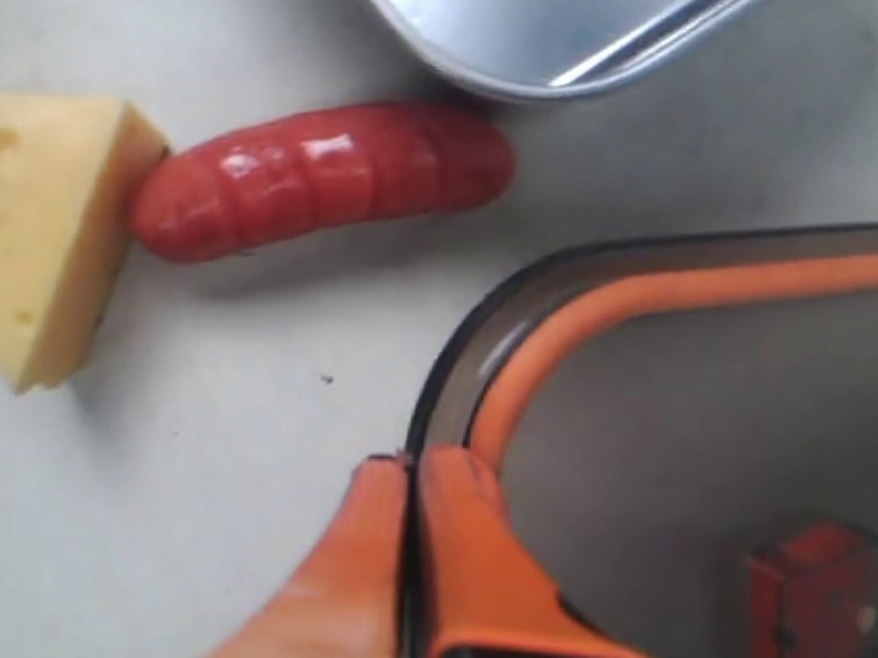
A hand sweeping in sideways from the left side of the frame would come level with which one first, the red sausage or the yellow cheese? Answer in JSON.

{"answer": "the yellow cheese"}

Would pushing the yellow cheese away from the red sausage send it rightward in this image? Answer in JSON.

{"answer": "no"}

